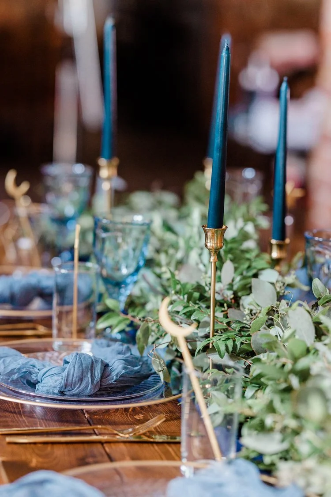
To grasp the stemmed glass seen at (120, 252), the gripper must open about 8.5 centimeters.
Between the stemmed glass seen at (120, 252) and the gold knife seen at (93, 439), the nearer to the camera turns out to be the gold knife.
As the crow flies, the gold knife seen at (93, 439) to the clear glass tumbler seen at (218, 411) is 16.7 centimeters.
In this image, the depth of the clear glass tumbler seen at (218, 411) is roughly 101.0 centimeters.
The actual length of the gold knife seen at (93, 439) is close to 20.8 centimeters.
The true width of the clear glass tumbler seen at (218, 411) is 6.4 centimeters.
